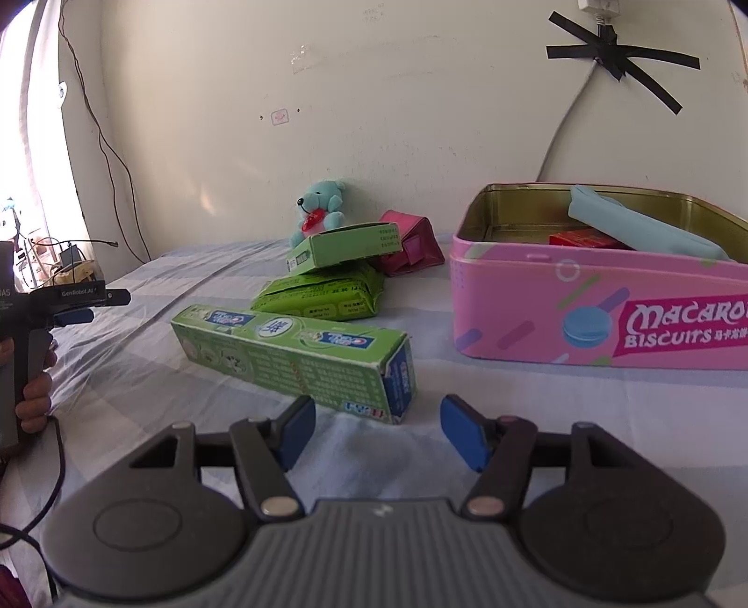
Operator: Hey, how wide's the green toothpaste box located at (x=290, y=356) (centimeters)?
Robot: The real width of the green toothpaste box located at (x=290, y=356) is roughly 4.7cm.
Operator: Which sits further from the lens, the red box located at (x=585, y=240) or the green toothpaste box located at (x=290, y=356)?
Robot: Of the green toothpaste box located at (x=290, y=356) and the red box located at (x=585, y=240), the camera is farther from the red box.
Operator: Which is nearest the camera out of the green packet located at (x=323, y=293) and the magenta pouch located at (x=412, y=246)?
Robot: Between the green packet located at (x=323, y=293) and the magenta pouch located at (x=412, y=246), the one that comes first in depth is the green packet.
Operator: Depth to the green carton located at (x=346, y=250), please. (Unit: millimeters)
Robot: The green carton located at (x=346, y=250) is at a depth of 272mm.
